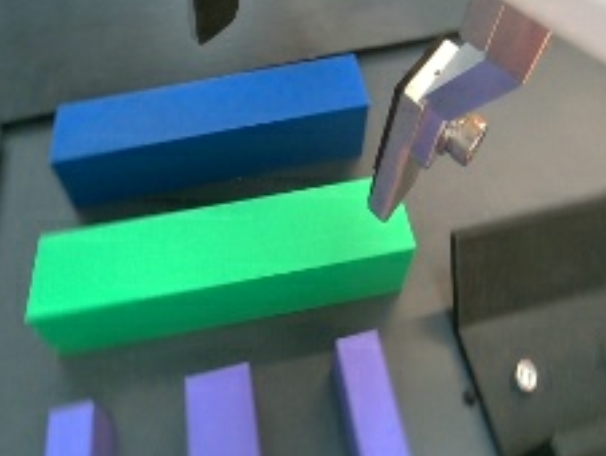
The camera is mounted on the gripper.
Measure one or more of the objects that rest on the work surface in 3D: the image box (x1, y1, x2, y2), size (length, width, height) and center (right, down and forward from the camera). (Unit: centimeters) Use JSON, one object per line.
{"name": "green rectangular block", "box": [27, 180, 416, 351], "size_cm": [19.6, 3.8, 3.7], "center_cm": [-4.3, 1.0, 23.5]}
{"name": "blue rectangular block", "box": [51, 54, 367, 207], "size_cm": [19.5, 3.7, 3.8], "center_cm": [-5.8, -5.4, 27.2]}

